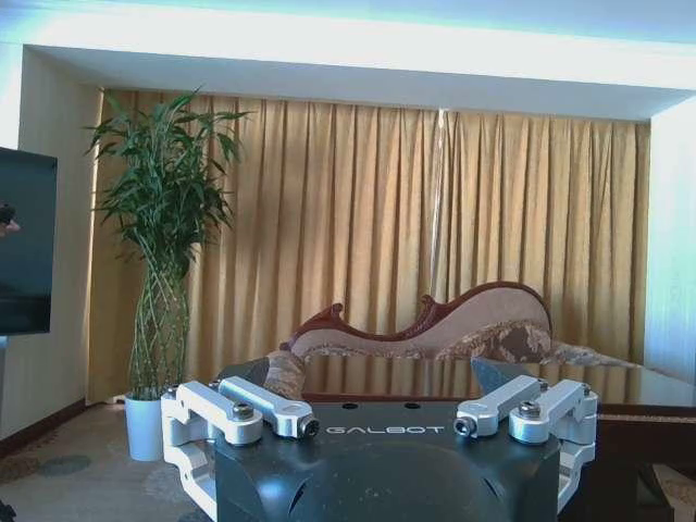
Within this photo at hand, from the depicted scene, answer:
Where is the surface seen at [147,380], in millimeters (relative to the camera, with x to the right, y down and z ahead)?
(-1172, 654, 2467)

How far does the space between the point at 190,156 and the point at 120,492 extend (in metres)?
1.852

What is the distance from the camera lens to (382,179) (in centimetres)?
324.7

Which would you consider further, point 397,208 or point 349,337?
point 397,208

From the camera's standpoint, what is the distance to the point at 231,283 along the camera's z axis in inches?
125.14

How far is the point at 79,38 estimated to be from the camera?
2.353 meters

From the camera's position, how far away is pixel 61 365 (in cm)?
282.7

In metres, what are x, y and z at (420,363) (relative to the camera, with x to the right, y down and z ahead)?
(0.235, 0.321, 1.423)

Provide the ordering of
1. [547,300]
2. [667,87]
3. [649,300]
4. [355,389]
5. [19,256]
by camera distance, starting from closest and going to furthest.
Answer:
1. [355,389]
2. [19,256]
3. [667,87]
4. [649,300]
5. [547,300]

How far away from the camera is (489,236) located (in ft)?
10.834

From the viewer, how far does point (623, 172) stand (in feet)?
11.018

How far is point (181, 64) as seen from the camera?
2518 millimetres

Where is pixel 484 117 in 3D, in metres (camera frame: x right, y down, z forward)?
(1.047, -1.160, 3.311)

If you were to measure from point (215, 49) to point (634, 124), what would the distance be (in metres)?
3.163

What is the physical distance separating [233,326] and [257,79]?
172.3cm

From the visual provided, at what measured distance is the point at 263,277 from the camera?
3.201 metres

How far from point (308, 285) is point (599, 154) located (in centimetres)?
250.3

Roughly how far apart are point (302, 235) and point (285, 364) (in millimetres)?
1223

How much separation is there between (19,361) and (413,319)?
249.0 cm

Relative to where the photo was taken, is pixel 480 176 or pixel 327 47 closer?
pixel 327 47

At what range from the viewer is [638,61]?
2.484 meters

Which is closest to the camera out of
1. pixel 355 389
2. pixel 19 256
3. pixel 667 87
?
pixel 355 389
